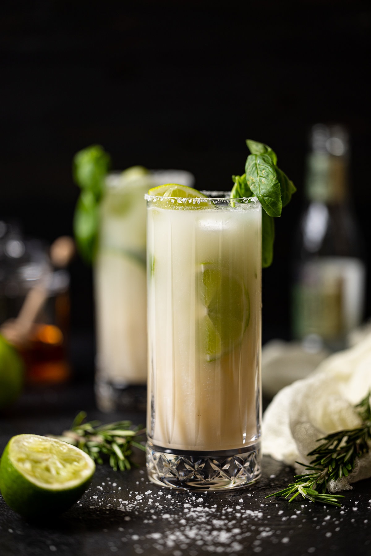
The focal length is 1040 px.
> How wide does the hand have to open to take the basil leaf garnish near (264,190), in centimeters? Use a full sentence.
The estimated width of the basil leaf garnish near (264,190) is 3.2cm.
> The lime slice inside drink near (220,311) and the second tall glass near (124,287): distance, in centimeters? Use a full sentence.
The actual distance between the lime slice inside drink near (220,311) and the second tall glass near (124,287) is close to 18.5cm.
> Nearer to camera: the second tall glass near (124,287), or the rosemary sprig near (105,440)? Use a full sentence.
Comparing the second tall glass near (124,287) with the rosemary sprig near (105,440), the nearer to the camera is the rosemary sprig.
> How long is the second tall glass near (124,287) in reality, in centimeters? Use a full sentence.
The actual length of the second tall glass near (124,287) is close to 16.4cm.
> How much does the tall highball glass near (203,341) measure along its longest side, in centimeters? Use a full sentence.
Lengthwise, the tall highball glass near (203,341) comes in at around 15.1cm.
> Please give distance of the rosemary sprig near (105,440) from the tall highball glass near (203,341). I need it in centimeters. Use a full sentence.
The segment joining the rosemary sprig near (105,440) and the tall highball glass near (203,341) has a length of 10.4cm.
